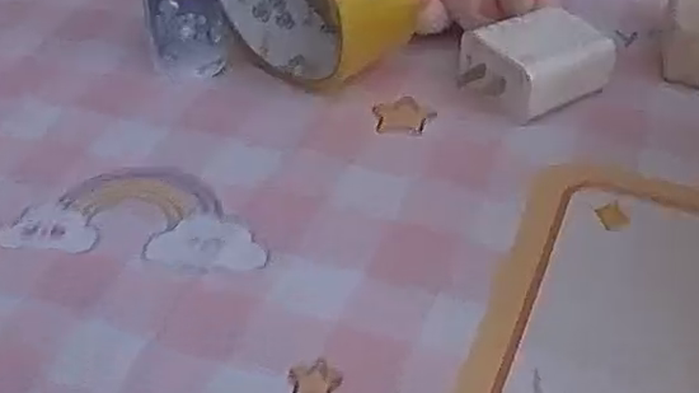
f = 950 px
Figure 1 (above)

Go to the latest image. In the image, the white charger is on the right.
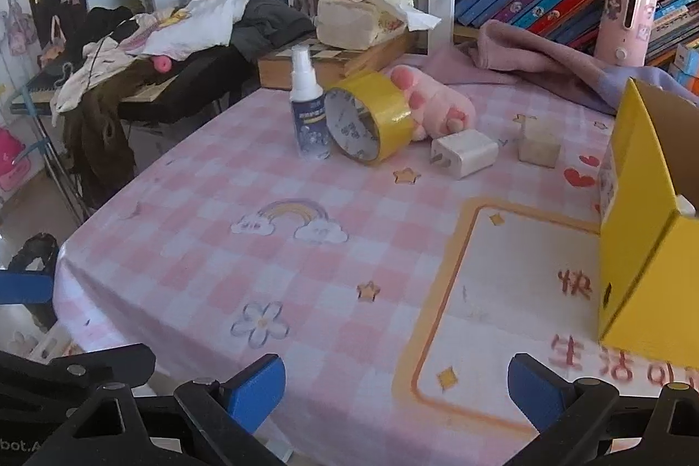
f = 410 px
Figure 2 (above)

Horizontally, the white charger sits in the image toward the right.
